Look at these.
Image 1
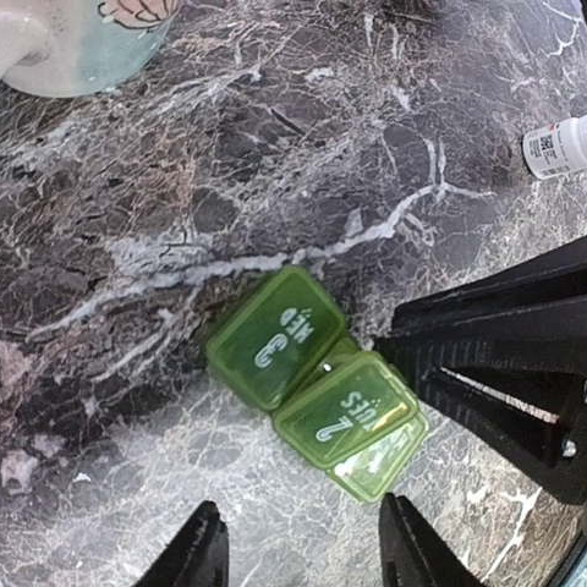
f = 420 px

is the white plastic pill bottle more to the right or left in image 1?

Right.

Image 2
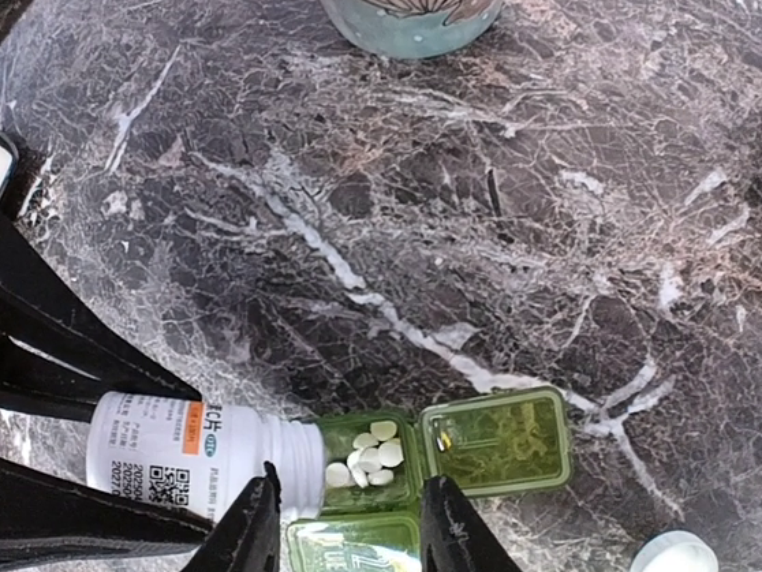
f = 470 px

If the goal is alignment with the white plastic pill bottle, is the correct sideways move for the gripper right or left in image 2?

Left.

